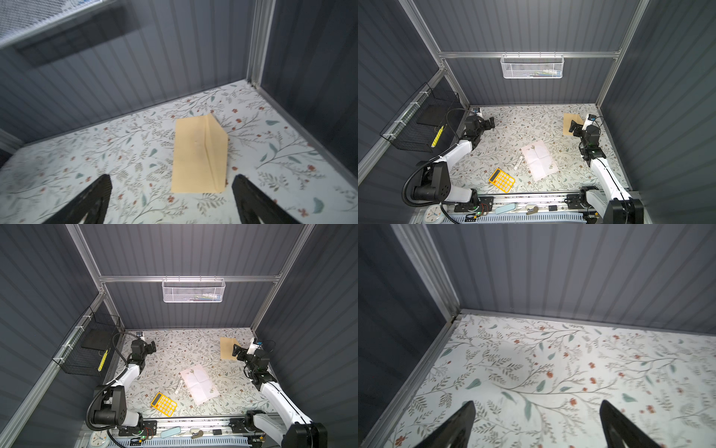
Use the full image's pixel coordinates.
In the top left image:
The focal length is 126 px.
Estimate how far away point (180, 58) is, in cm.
46.0
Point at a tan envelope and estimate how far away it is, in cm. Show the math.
Location: (199, 153)
Endpoints: (198, 192), (202, 115)
Apparent span = √((202 − 198)² + (192 − 115)²) = 77 px
True span ≈ 21.2 cm
Distance = focal length × true span ÷ apparent span = 126 × 21.2 ÷ 77 = 34.7 cm
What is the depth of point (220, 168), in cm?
29.8
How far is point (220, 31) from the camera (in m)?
0.41
